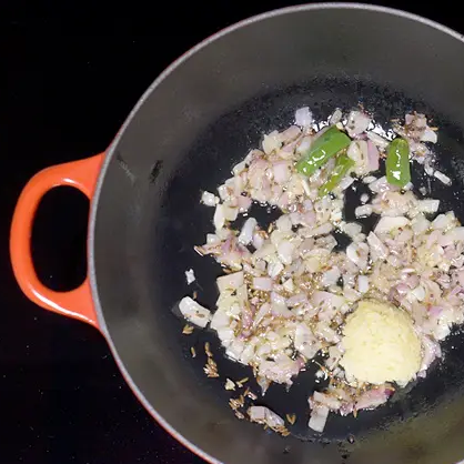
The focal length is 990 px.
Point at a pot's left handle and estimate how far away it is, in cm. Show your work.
Position in the image: (22, 238)
Edges: (49, 309), (53, 167)
Apparent span = sqrt((53 - 49)^2 + (309 - 167)^2) = 142 px
Real span: about 7.0 cm
Depth = focal length * real span / apparent span = 990 * 7.0 / 142 = 48.8 cm
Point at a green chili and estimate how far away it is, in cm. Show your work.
Position in the image: (323, 150)
Edges: (298, 171), (343, 133)
Apparent span = sqrt((343 - 298)^2 + (171 - 133)^2) = 59 px
Real span: about 3.4 cm
Depth = focal length * real span / apparent span = 990 * 3.4 / 59 = 57.1 cm
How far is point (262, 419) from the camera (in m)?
0.559
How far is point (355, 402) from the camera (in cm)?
56.1
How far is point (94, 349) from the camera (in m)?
0.541
